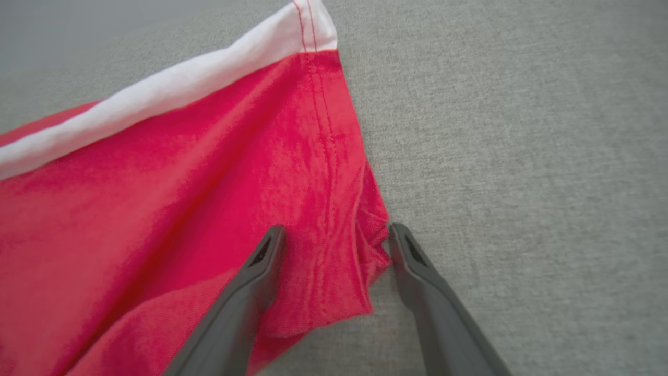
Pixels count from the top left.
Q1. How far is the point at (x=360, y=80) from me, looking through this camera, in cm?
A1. 13.5

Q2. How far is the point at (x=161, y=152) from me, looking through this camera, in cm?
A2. 13.1

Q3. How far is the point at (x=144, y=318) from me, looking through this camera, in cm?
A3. 9.5

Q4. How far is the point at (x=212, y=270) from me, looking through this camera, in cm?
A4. 10.2

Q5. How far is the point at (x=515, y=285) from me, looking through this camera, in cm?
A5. 8.2

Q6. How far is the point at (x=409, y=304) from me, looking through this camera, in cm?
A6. 7.7

